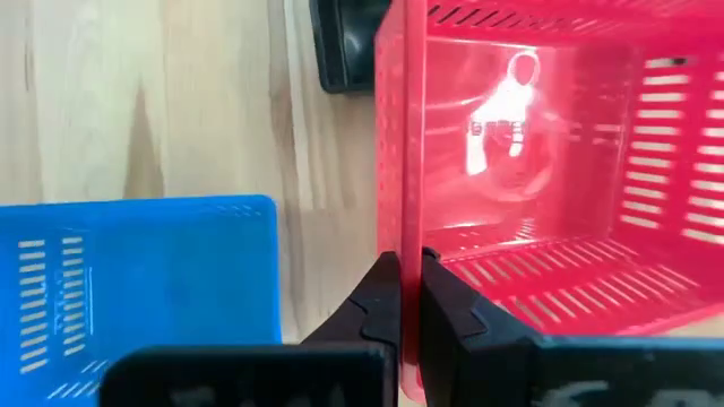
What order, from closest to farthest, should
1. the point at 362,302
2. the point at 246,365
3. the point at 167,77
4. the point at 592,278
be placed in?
the point at 246,365, the point at 362,302, the point at 592,278, the point at 167,77

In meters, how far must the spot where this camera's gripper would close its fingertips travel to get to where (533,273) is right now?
0.12

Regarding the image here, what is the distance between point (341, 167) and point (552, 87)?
0.14 m

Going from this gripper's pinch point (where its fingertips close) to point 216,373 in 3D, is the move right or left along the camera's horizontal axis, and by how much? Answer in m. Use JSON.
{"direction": "left", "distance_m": 0.025}

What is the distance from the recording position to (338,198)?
10.26 inches

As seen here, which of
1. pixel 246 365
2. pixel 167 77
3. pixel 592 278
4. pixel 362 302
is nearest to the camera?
pixel 246 365

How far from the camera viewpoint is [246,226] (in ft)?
0.82

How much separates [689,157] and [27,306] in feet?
1.28

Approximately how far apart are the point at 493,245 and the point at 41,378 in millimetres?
275

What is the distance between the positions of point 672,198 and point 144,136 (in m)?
0.34

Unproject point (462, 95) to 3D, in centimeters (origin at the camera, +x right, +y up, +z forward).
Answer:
(5.1, 5.9, 19.8)

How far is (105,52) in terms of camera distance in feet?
0.84

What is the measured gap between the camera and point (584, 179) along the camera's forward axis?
0.23 metres

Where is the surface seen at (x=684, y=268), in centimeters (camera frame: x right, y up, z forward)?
(17.6, -3.6, 20.2)

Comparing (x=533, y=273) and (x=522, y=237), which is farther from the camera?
(x=522, y=237)

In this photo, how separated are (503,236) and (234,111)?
20.0 cm

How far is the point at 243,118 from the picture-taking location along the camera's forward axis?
259 mm

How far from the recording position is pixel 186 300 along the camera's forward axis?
0.814 ft

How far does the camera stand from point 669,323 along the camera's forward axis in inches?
6.51

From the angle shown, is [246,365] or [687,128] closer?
[246,365]

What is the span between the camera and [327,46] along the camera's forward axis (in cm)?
25.4

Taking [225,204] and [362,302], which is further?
[225,204]

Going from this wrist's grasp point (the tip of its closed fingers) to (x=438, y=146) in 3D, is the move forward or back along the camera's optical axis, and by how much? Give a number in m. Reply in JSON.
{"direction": "forward", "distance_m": 0.090}

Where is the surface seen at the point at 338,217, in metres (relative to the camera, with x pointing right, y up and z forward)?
(-0.021, -0.010, 0.260)

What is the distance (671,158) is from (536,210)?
8.3 cm

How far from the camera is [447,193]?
20.6 cm

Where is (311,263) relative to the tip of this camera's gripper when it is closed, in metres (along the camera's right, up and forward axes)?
(-0.051, -0.024, 0.150)
